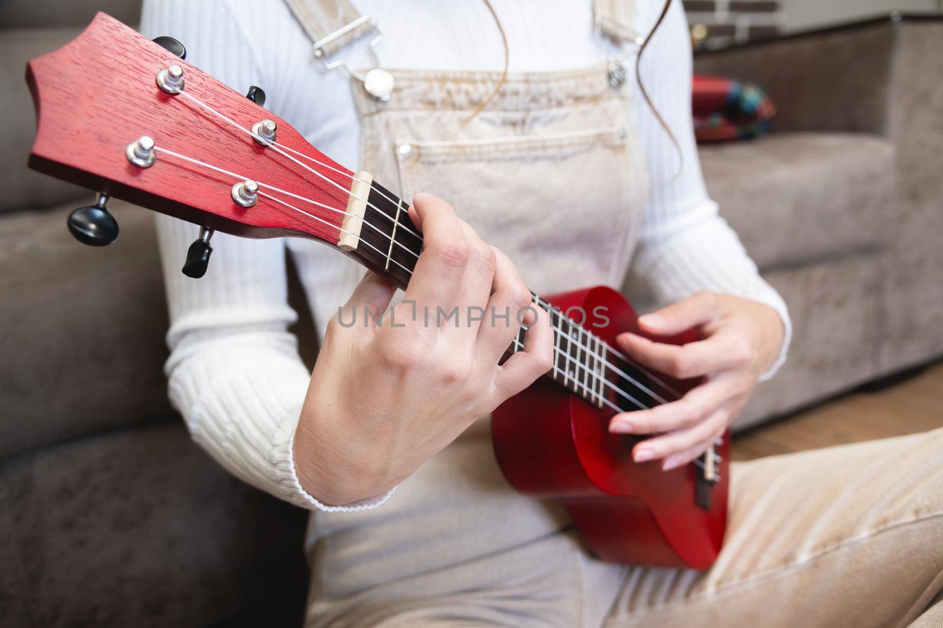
Please work out how wide the sweater cuff located at [306, 497] is.
~6.2 cm
Please work out how wide the metal overall buckle located at [373, 75] is.
~3.3 cm
What is the real-world size of the metal overall buckle located at [373, 75] at its longest?
~5.7 cm
